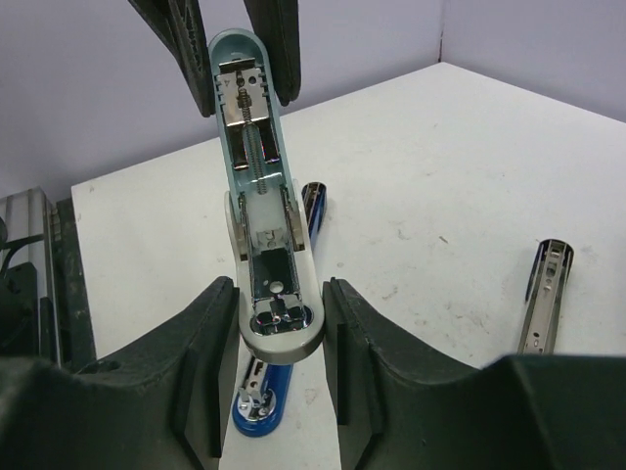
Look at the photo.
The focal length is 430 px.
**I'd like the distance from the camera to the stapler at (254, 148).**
0.151 metres

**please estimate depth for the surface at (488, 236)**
0.441 metres

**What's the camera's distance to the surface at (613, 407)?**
0.033 metres

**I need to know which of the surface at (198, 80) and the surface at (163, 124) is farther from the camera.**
the surface at (163, 124)

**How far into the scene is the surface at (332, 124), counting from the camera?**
0.677 metres

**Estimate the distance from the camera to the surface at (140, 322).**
0.392 metres

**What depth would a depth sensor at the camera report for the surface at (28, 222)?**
0.540 metres

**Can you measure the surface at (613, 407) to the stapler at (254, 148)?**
0.134 metres

